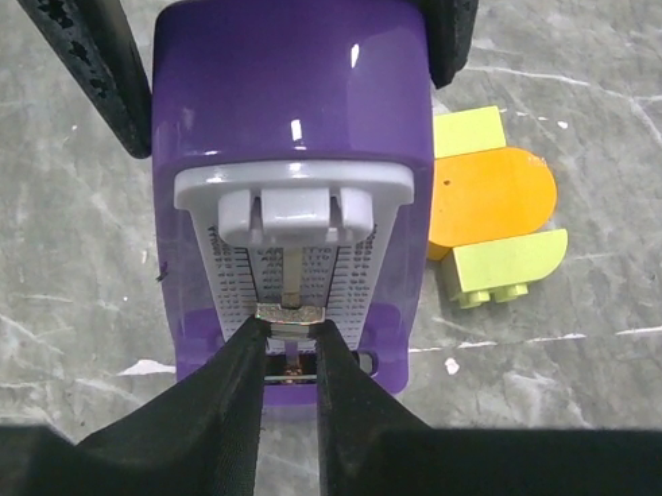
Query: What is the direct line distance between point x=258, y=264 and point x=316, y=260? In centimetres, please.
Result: about 1.1 centimetres
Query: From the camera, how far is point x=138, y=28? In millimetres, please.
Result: about 301 millimetres
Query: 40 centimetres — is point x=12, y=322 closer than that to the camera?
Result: yes
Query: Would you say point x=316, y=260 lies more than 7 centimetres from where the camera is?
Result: yes
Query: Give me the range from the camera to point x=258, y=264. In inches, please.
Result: about 4.5 inches
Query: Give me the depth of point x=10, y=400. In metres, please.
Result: about 0.265 metres
